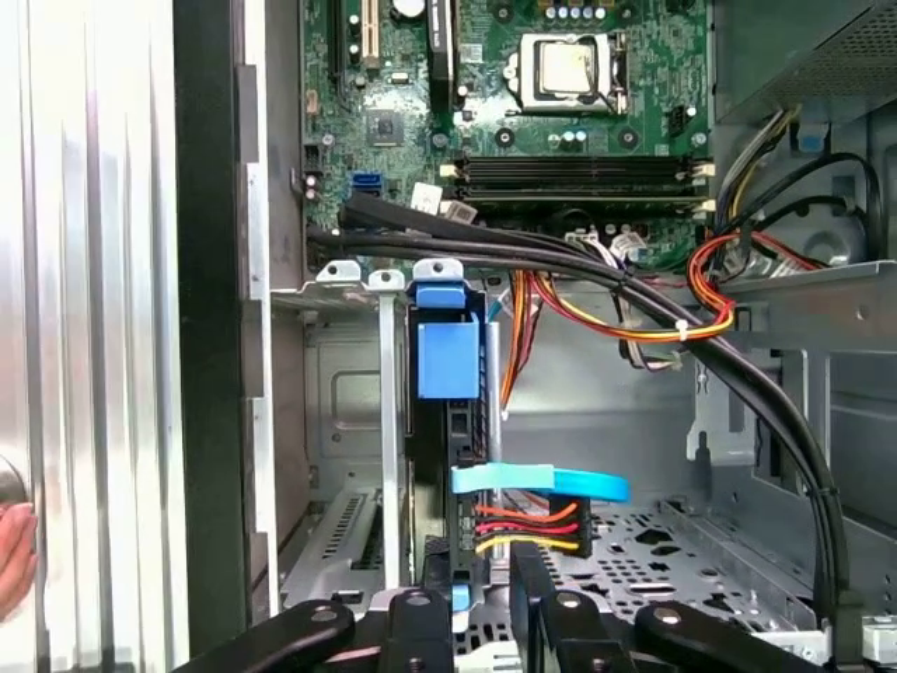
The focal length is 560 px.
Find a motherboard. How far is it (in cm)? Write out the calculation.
Position in the image: (550, 112)
Endpoints: (303, 130), (709, 130)
Apparent span = 709 - 303 = 406 px
Actual span ≈ 24.7 cm
Distance from the camera = focal length * actual span / apparent span = 560 * 24.7 / 406 = 34.1 cm
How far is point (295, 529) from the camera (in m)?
0.29
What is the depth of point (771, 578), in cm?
24.9
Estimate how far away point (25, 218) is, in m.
0.34
